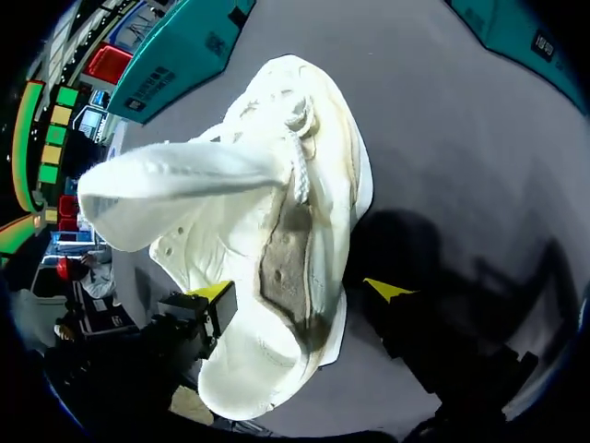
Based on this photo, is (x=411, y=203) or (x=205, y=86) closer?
(x=411, y=203)

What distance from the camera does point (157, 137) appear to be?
32.7cm

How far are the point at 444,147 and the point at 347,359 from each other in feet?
0.713

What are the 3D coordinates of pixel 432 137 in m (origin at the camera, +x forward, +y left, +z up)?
(0.132, -0.116, 0.064)

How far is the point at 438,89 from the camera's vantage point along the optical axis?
0.126 meters

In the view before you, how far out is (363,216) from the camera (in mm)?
156

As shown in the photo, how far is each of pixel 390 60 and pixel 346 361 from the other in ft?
1.035

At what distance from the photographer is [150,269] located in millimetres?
304

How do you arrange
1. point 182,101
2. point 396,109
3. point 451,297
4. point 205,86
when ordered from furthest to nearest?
point 182,101 > point 205,86 > point 396,109 > point 451,297

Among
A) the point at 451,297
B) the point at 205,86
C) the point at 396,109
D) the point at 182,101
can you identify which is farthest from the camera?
the point at 182,101

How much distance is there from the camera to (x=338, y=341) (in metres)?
0.150

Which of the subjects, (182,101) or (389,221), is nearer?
(389,221)

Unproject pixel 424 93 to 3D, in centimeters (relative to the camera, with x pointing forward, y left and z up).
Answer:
(13.3, -12.0, 11.3)

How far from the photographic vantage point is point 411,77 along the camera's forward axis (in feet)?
0.451

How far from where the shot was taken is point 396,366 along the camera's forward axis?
12.7 centimetres

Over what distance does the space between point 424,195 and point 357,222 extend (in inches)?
2.45

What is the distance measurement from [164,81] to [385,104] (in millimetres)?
375

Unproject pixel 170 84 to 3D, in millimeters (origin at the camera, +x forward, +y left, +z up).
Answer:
(252, 246, 243)

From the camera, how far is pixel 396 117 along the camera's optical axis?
0.477ft

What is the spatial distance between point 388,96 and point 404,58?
64 millimetres

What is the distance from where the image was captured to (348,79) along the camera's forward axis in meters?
0.165

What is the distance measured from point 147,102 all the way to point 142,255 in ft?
1.137

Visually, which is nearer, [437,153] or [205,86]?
[437,153]
